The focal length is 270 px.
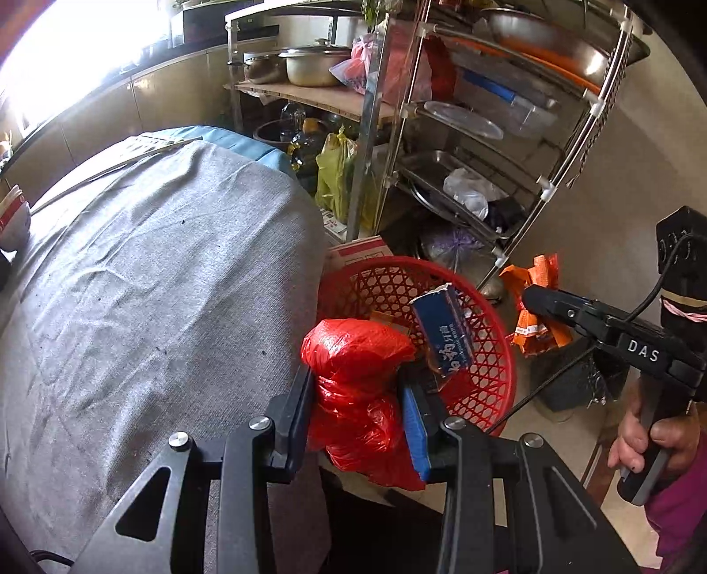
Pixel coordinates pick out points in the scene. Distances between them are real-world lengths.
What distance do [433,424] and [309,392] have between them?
49mm

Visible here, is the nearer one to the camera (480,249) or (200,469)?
(200,469)

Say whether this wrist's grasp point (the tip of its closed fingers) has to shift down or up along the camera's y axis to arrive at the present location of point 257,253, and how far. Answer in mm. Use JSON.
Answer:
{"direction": "up", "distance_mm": 78}

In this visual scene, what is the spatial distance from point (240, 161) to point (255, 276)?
7.28 inches

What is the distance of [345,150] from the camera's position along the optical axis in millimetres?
645

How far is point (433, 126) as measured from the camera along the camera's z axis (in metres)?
0.767

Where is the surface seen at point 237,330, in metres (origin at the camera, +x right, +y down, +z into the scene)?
(-0.086, 0.021, 0.188)

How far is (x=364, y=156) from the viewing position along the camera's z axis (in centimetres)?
53.6

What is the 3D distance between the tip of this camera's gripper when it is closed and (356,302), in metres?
0.189

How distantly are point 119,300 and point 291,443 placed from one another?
0.788ft

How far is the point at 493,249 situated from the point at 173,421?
583 mm

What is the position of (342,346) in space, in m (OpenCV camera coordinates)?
(-0.004, 0.017, 0.105)

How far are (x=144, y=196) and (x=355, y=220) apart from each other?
1.745ft

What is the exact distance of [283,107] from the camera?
0.934 metres

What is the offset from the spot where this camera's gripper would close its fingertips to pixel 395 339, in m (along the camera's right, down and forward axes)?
(0.018, -0.019, -0.018)

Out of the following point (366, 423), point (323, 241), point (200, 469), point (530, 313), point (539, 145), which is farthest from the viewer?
point (539, 145)

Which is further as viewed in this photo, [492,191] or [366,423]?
[492,191]

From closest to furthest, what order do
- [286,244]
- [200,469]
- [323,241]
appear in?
1. [200,469]
2. [286,244]
3. [323,241]

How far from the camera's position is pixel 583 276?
674 mm

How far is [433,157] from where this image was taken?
632 millimetres

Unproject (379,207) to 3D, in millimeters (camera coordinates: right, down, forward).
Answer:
(69, -246, 664)

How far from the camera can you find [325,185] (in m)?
0.749

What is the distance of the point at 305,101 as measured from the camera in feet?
1.735

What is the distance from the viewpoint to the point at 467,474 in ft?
0.181

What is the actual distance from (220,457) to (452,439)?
2.82 inches

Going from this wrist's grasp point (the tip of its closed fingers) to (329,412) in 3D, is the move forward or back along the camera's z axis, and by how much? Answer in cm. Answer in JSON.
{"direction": "back", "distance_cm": 2.7}

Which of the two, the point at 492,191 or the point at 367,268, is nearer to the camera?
the point at 367,268
